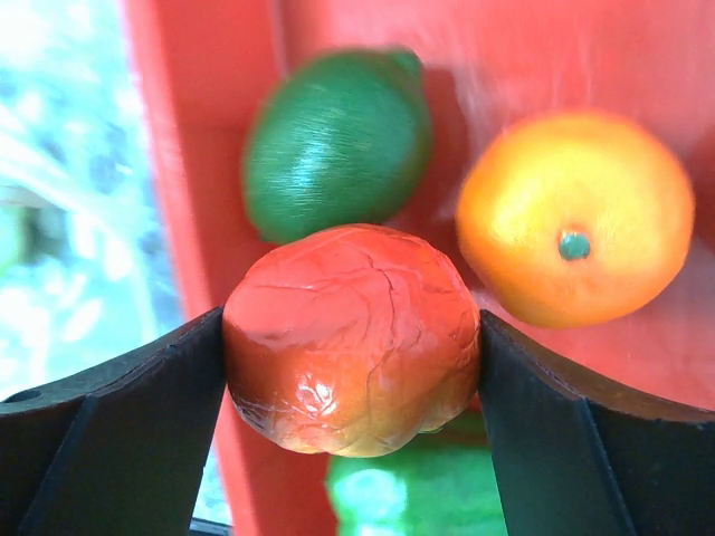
the spot at (487, 25) depth:
17.8 cm
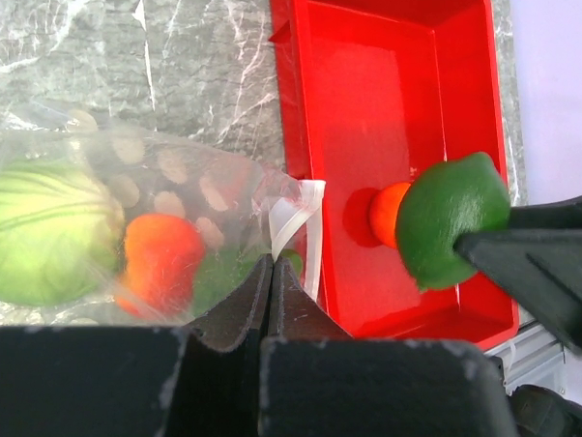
the spot at (424, 283) depth:
23.1 cm
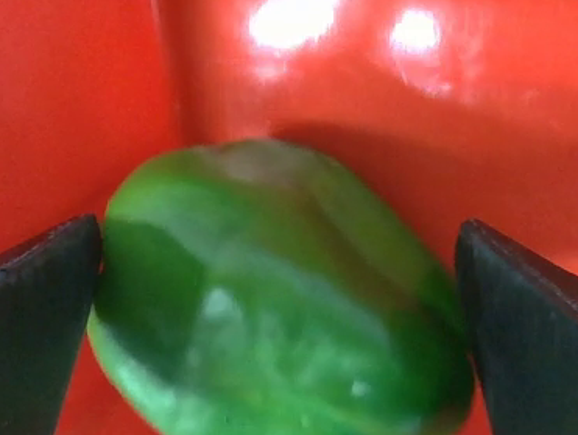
the spot at (447, 393) depth:
11.8 cm
